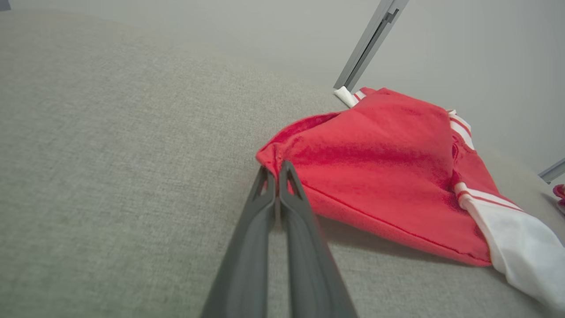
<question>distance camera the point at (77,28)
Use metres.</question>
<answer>0.253 metres.</answer>
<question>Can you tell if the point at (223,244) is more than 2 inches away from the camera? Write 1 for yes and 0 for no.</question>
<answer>1</answer>
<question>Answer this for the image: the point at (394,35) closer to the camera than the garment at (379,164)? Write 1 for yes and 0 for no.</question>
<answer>0</answer>
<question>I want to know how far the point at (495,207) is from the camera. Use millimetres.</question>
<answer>176 millimetres.</answer>
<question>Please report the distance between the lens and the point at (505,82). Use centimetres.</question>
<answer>66.2 centimetres.</answer>
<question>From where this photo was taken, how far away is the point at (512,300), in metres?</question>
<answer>0.162 metres.</answer>
